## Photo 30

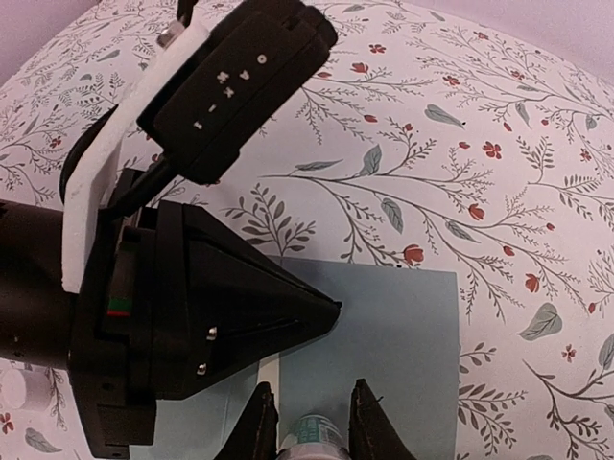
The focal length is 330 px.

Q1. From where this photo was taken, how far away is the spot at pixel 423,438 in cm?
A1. 12.5 centimetres

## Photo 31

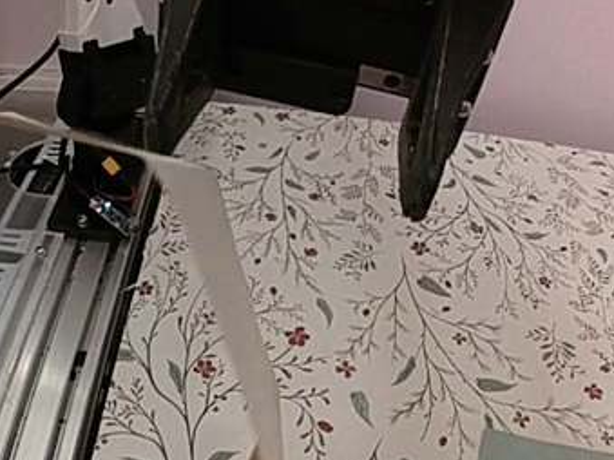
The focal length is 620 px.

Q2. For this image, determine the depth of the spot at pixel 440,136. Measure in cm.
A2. 14.9 centimetres

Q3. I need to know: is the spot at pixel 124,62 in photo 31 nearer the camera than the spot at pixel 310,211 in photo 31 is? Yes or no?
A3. yes

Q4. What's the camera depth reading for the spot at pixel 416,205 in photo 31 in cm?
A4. 15.0 centimetres

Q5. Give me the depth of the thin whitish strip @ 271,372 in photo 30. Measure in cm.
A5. 14.3 centimetres

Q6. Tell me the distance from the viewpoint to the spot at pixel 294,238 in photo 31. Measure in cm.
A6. 56.0 centimetres

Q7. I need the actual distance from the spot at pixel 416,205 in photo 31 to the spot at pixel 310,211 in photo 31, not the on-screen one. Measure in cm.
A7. 44.3 centimetres

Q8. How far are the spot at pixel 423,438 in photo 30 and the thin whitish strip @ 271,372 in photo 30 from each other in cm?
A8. 8.0 centimetres

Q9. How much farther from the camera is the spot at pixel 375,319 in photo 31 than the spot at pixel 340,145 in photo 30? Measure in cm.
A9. 28.9 centimetres

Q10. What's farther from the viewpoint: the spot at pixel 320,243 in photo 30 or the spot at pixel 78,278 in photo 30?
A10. the spot at pixel 320,243 in photo 30

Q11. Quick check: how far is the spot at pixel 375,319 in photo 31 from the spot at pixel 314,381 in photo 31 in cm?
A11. 8.3 centimetres

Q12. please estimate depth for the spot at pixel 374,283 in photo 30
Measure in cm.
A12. 16.3 centimetres

